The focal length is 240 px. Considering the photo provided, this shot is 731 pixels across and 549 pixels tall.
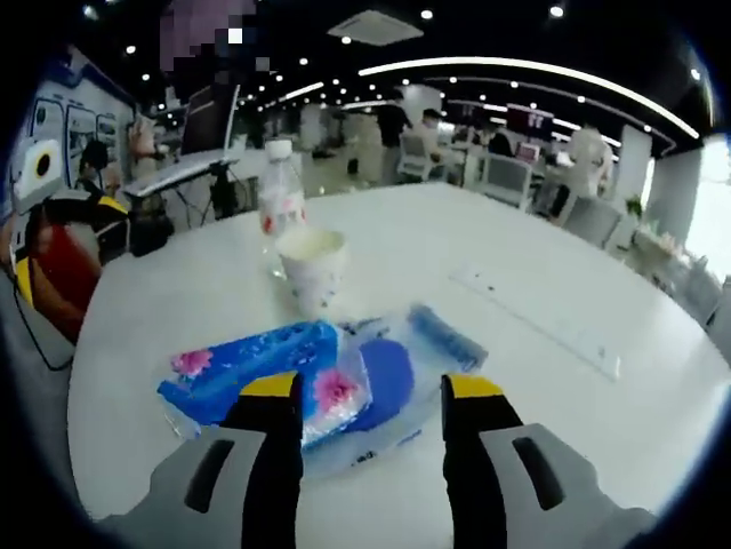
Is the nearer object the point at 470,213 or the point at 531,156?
the point at 470,213

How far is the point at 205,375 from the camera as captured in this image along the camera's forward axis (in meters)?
0.132

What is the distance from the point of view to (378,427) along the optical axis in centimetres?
14.4

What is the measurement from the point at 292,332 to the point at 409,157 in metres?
2.805

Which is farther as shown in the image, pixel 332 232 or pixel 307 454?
pixel 332 232

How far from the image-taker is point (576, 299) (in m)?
0.293

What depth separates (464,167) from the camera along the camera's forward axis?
300.1cm

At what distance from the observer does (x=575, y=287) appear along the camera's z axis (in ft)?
1.054

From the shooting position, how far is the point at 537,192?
2148mm

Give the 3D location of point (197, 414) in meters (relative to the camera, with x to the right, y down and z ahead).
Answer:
(-0.105, 0.088, 0.099)

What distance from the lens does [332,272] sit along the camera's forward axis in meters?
0.221

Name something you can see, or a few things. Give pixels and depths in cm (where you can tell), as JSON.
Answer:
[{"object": "paper cup", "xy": [312, 265], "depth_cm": 20.6}, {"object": "blue tissue pack", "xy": [307, 384]}, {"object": "white table", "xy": [548, 263], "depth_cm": 39.2}, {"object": "bottle", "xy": [280, 197], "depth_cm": 25.3}]

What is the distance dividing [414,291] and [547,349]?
18.4 cm

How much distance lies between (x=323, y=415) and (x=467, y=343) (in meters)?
0.131

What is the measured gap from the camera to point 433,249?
400 mm

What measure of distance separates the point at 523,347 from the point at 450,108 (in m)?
3.481

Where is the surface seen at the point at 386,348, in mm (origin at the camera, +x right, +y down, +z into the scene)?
(14, 69, 206)

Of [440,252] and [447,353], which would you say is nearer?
[447,353]
